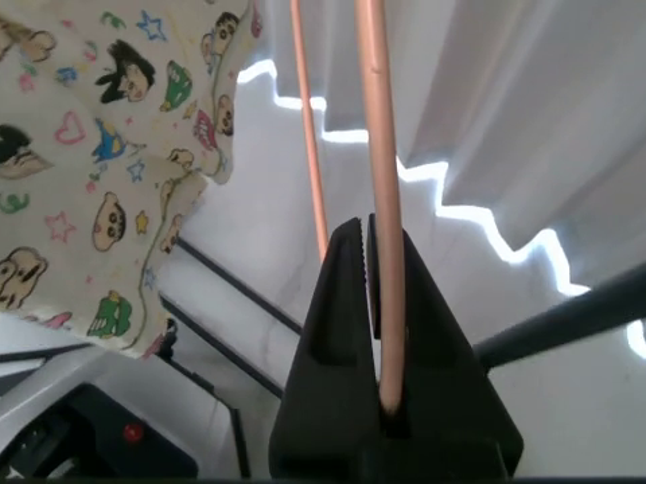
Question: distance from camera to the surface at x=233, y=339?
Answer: 1081 mm

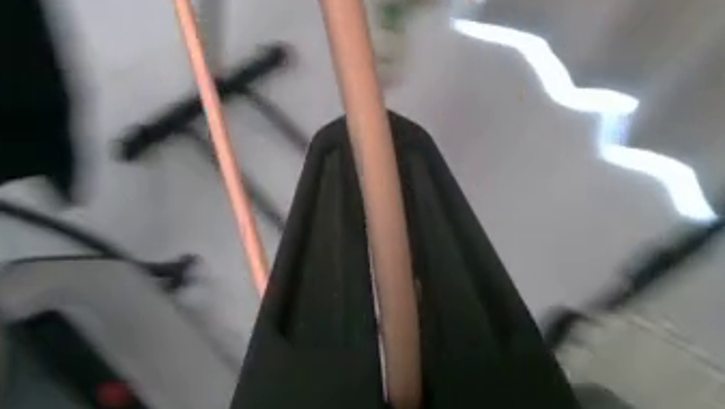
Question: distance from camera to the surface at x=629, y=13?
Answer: 1321 mm

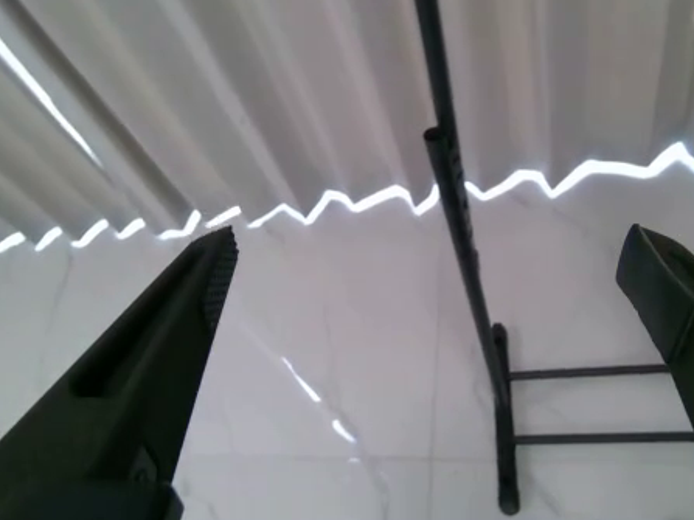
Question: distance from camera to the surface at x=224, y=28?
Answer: 1156 mm

